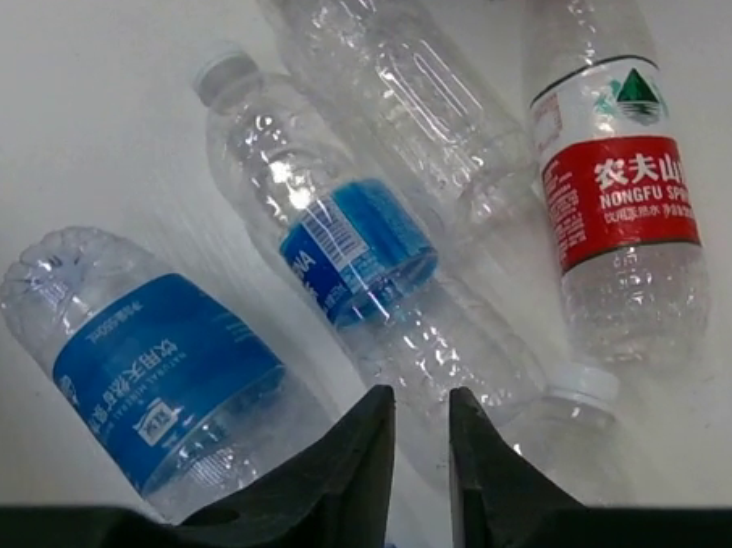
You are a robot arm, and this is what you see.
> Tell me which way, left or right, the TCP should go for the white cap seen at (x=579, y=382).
Right.
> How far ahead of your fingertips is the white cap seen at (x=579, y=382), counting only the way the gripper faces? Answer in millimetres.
71 mm.
